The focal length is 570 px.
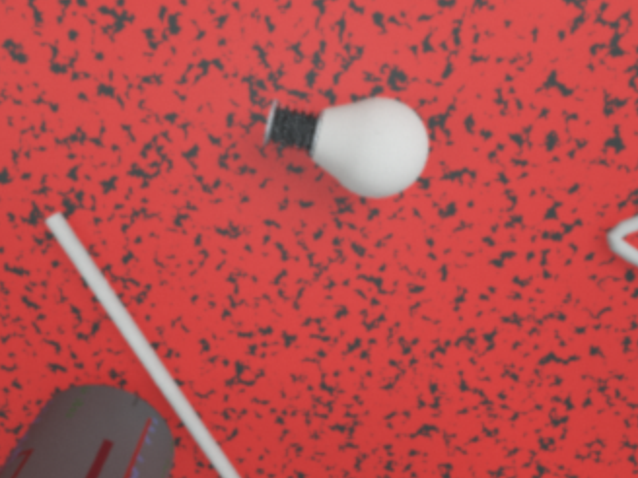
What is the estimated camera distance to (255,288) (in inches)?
7.43

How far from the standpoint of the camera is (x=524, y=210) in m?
0.179

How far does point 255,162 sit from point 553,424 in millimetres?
139

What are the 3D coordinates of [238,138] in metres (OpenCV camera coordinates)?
(-0.024, -0.030, 0.170)

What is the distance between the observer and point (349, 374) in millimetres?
201

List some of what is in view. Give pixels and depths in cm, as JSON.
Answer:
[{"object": "bulb", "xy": [356, 142], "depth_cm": 14.5}]

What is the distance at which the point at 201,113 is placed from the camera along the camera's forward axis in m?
0.167

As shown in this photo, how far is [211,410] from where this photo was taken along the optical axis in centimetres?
20.7

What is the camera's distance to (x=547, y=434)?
210 mm

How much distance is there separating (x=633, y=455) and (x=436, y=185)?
0.411 ft

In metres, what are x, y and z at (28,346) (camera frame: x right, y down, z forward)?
(-0.104, 0.039, 0.197)

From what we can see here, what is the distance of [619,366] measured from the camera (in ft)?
0.655

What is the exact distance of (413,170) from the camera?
15.0 centimetres
